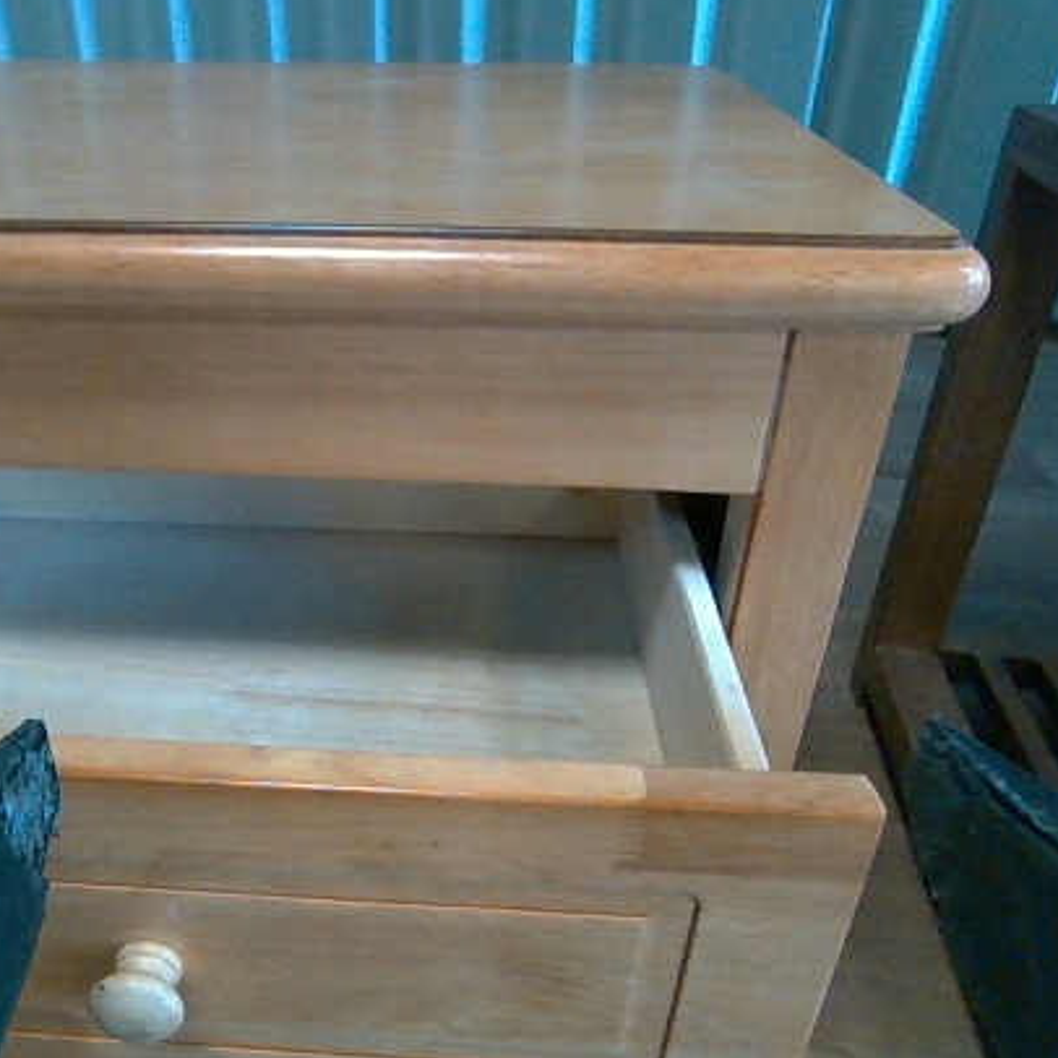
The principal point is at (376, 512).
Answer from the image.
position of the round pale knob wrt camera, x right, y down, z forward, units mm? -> (-64, 129, 273)
